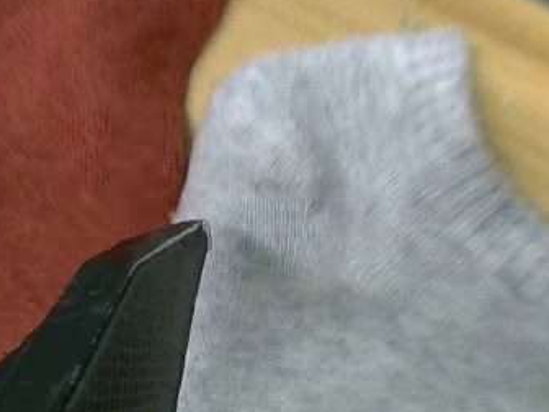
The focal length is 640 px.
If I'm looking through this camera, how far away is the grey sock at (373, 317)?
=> around 11.6 cm
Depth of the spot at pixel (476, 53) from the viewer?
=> around 12.5 cm
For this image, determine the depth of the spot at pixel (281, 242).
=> around 11.8 cm
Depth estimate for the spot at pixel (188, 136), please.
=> around 12.9 cm
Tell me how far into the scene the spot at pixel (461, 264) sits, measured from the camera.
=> around 11.3 cm
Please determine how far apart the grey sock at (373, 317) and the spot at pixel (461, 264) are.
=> around 1.9 cm
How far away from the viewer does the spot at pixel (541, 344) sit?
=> around 11.1 cm
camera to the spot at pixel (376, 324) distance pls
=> around 11.6 cm
